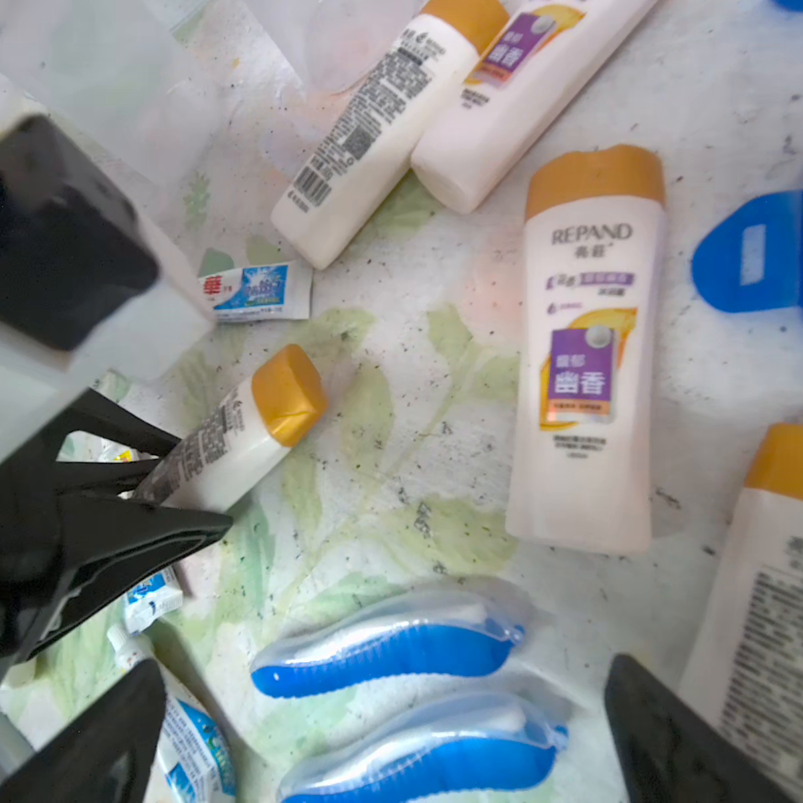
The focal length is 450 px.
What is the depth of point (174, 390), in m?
0.25
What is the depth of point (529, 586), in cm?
15.3
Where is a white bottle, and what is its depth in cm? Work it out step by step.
Location: (557, 43)
Endpoints: (489, 50), (560, 111)
Size in pixels = √((560 - 489)² + (111 - 50)²) = 94 px
Real size ≈ 3.3 cm
Distance from the camera = focal length × real size / size in pixels = 450 × 3.3 / 94 = 15.8 cm
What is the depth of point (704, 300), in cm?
14.3
